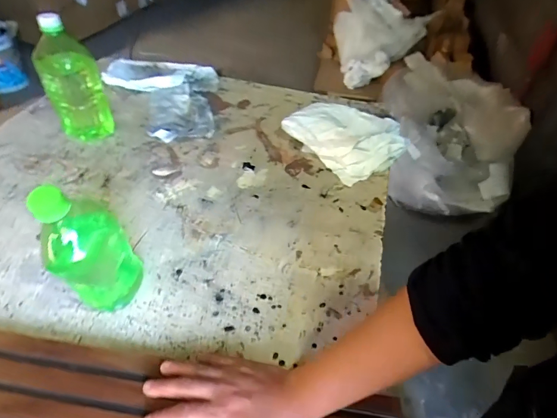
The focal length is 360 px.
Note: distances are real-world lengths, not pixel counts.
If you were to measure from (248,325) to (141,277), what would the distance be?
0.548 feet

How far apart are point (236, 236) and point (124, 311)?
0.188 metres

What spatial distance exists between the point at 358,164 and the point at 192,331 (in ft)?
1.409

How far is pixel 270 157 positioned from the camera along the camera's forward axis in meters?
0.715

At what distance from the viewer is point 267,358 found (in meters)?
0.436

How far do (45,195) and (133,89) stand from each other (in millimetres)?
614

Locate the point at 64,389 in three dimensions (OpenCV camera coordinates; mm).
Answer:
(-227, 191, 382)

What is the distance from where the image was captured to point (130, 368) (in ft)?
1.331

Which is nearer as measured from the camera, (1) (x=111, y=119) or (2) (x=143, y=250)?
(2) (x=143, y=250)

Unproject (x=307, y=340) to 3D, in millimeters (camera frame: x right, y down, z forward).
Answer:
(36, 167, 454)

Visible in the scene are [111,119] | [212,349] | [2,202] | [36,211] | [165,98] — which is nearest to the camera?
[36,211]

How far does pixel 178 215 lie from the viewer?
0.589m

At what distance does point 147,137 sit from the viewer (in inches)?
28.84

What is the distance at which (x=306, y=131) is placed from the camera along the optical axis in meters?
0.725

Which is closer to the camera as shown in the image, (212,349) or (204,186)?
(212,349)

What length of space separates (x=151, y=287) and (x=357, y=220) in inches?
13.49

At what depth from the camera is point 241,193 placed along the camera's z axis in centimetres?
63.0

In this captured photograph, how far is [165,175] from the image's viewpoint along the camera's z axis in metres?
0.660

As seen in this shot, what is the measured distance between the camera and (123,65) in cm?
91.1

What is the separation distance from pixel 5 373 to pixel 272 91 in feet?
2.479

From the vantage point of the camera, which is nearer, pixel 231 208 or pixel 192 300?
pixel 192 300

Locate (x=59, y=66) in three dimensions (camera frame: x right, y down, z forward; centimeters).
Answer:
(-37.8, -24.6, 62.1)

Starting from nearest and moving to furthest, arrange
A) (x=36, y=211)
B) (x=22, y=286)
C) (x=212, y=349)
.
(x=36, y=211) < (x=212, y=349) < (x=22, y=286)
